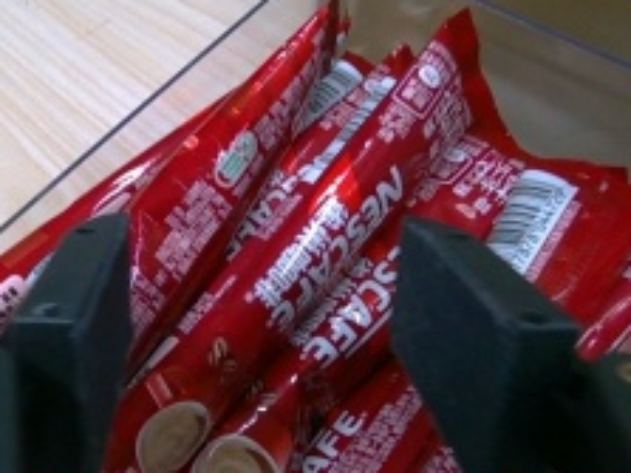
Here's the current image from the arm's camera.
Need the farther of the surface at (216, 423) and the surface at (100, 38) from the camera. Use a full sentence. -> In terms of distance to the camera, between the surface at (216, 423) and the surface at (100, 38) the larger belongs to the surface at (100, 38).
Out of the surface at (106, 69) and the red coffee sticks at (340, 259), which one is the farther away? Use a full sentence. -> In terms of distance to the camera, between the surface at (106, 69) and the red coffee sticks at (340, 259) the larger belongs to the surface at (106, 69).
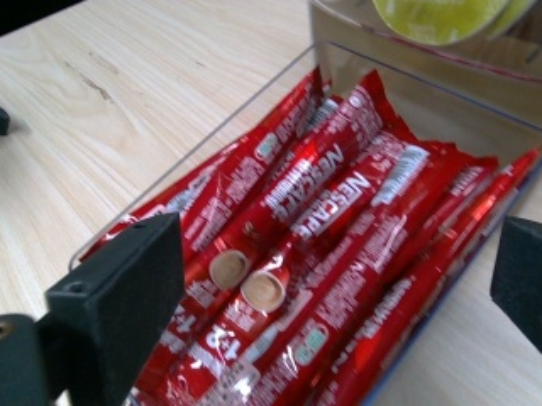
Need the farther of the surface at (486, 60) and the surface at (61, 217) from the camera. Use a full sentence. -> In terms of distance to the camera, between the surface at (486, 60) and the surface at (61, 217) the larger belongs to the surface at (61, 217).
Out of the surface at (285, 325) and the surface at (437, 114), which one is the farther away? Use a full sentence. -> In terms of distance to the camera, between the surface at (285, 325) and the surface at (437, 114) the larger belongs to the surface at (437, 114).
